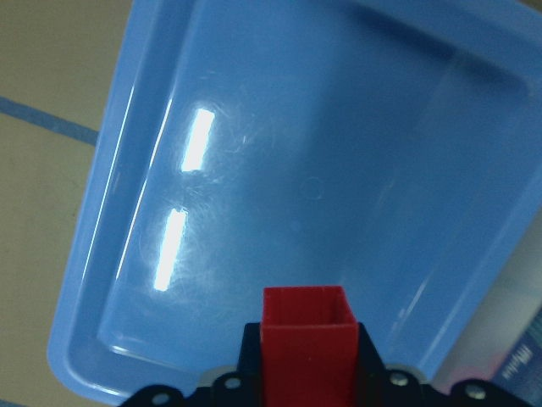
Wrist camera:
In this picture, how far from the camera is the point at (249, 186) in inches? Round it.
11 in
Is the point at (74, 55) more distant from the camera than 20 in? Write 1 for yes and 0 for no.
0
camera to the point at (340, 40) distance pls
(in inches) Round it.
9 in
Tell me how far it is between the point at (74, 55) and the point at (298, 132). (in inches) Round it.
6 in
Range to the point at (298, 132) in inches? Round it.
10 in
